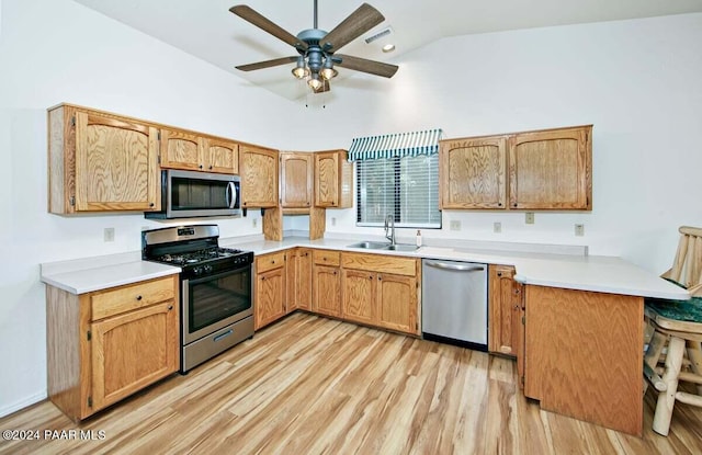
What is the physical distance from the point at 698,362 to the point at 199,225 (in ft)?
14.1

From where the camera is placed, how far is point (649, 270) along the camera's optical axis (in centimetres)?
271

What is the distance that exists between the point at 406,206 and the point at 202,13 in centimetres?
287

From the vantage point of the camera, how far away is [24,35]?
209cm

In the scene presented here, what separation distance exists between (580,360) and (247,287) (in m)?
2.83

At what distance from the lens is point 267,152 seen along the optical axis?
3.72 metres

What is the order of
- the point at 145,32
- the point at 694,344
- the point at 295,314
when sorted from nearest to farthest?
the point at 694,344
the point at 145,32
the point at 295,314

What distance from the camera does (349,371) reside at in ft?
8.56

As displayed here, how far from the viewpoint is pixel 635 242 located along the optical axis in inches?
108

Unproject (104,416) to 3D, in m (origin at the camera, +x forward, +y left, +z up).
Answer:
(2.05, 1.68, -1.28)

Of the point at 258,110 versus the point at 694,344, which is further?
the point at 258,110

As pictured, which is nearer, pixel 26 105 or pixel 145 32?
pixel 26 105

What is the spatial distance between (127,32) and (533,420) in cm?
438

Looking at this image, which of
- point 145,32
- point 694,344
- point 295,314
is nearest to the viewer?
point 694,344

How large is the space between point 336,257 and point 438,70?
2.52m

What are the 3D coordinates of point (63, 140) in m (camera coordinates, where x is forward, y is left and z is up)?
(2.08, 1.99, 0.60)

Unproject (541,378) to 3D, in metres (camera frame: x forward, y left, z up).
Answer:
(2.10, -1.33, -1.06)

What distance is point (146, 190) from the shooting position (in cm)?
251

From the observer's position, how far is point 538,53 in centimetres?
305

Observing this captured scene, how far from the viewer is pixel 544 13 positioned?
2.79 m

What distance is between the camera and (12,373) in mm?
2098

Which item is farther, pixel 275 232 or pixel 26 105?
pixel 275 232

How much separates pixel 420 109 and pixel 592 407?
3.24 meters
